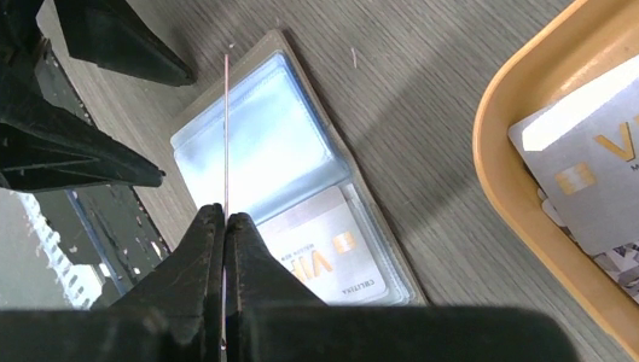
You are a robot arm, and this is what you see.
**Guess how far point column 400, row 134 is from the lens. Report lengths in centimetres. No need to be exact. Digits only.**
25

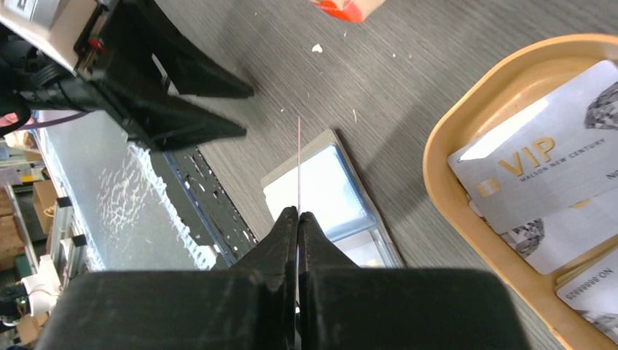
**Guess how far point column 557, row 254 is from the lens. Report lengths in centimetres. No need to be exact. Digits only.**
17

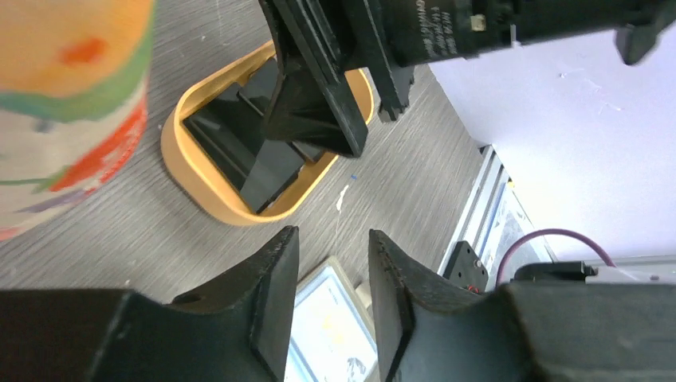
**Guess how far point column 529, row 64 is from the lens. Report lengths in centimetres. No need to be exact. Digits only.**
46

